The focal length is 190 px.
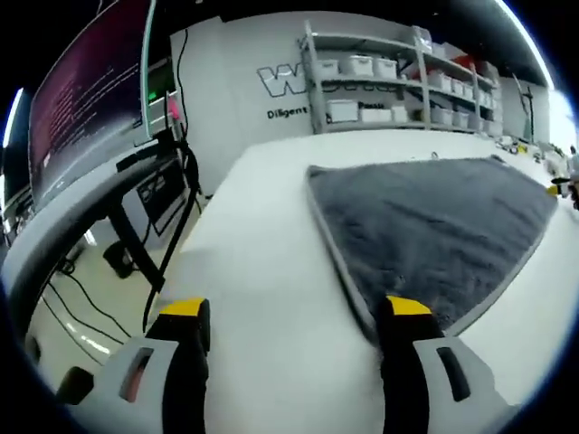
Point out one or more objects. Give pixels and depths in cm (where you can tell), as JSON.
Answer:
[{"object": "dark grey towel", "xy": [434, 226], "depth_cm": 17.0}, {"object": "large monitor", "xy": [90, 99]}, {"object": "white table", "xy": [262, 271], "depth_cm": 16.6}]

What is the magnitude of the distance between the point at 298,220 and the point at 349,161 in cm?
25.7

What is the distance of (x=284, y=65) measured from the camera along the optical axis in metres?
1.934

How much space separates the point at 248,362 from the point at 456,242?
0.209m

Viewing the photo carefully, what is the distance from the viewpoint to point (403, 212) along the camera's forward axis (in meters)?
0.203

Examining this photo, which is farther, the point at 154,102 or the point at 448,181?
the point at 154,102

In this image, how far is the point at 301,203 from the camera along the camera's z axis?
0.880 feet

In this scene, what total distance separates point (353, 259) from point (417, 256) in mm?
61

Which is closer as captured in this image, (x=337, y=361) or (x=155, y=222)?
(x=337, y=361)

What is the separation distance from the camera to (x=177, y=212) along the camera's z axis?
6.431 feet

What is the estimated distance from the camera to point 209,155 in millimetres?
2230

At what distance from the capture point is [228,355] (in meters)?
0.097

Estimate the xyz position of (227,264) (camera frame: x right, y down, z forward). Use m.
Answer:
(-0.065, 0.047, 0.181)

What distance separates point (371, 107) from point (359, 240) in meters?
2.897

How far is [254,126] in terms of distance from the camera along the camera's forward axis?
7.416ft

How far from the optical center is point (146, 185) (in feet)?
4.635

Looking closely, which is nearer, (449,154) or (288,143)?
(449,154)

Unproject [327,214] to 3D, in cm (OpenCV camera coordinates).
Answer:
(4.2, -0.3, 22.9)
